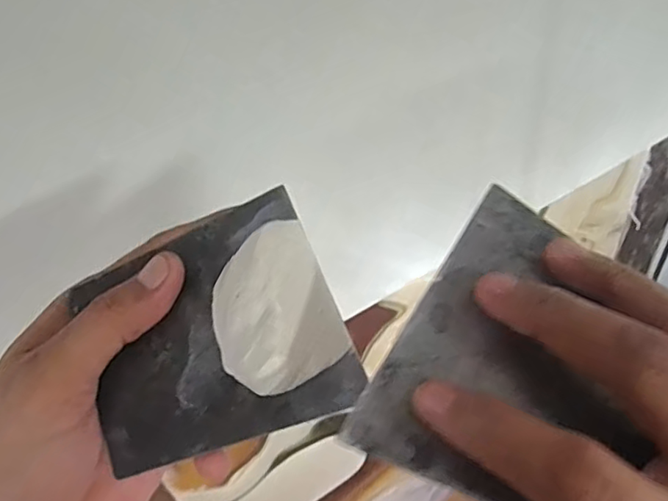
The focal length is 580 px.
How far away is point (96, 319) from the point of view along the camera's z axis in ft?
0.714

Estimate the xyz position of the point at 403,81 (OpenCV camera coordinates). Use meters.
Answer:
(0.062, -0.151, 0.518)

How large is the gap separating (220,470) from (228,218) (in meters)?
0.747

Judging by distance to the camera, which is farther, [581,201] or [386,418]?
[581,201]

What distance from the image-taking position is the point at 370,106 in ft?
1.712

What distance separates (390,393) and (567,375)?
5.9 centimetres

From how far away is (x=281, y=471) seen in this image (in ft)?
3.225

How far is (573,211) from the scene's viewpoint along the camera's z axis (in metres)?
1.074

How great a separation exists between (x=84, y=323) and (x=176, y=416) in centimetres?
4.8

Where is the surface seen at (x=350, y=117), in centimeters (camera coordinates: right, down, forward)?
(1.5, -12.0, 52.2)

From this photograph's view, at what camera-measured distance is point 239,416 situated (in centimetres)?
21.8

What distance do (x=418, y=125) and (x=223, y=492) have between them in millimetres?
684

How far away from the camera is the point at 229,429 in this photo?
0.711 ft

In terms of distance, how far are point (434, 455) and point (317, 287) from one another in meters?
0.082

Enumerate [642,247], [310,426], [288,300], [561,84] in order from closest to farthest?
[288,300], [561,84], [310,426], [642,247]

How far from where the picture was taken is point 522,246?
20.8cm

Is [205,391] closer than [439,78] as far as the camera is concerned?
Yes

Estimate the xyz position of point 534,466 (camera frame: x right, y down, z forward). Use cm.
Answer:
(5.1, 5.5, 14.7)

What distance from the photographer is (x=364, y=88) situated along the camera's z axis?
20.29 inches

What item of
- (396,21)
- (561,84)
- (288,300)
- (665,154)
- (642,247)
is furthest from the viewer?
(642,247)

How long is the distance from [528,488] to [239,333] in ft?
0.366

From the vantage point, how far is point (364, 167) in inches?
21.13

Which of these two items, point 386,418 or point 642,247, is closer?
point 386,418
